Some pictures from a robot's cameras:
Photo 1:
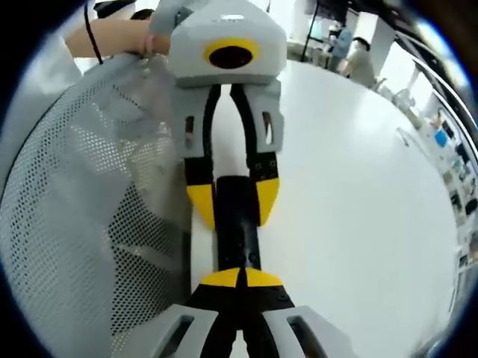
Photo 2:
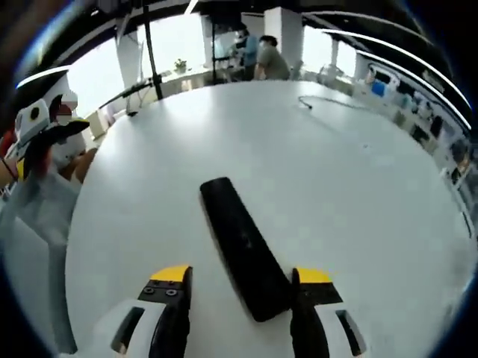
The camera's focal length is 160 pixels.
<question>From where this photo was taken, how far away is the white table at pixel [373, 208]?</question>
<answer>approx. 155 mm</answer>
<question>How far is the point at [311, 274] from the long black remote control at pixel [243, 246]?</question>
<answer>approx. 60 mm</answer>
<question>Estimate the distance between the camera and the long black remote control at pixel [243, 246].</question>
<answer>approx. 125 mm</answer>
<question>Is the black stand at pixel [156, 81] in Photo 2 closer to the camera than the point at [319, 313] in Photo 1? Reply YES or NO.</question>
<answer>NO</answer>
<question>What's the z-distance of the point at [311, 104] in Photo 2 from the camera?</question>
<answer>approx. 417 mm</answer>
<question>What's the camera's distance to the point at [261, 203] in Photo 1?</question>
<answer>approx. 142 mm</answer>
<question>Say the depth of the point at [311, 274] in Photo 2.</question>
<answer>approx. 87 mm</answer>
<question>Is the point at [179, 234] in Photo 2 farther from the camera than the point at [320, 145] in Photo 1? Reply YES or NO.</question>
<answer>NO</answer>
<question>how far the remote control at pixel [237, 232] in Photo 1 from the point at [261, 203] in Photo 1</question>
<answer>approx. 34 mm</answer>
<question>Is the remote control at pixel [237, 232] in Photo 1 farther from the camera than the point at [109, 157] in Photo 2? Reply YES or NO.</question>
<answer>NO</answer>
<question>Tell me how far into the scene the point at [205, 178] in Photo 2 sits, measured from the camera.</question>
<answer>approx. 204 mm</answer>
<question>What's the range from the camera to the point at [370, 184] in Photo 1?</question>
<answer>approx. 196 mm</answer>
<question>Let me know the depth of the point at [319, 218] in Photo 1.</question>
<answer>approx. 167 mm</answer>
